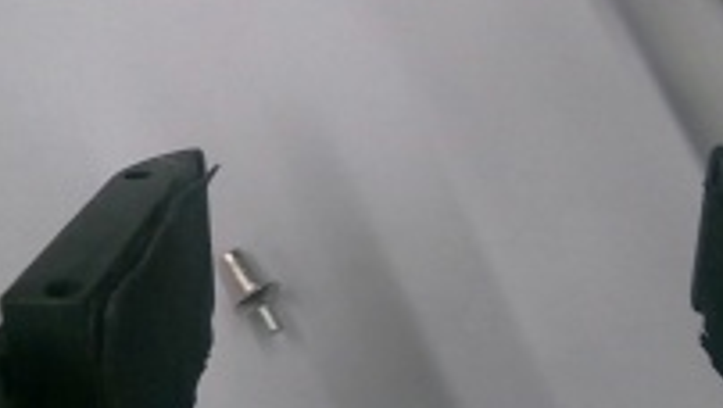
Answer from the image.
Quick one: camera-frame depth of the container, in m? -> The camera can't see the container from here.
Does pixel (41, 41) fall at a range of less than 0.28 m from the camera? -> Yes.
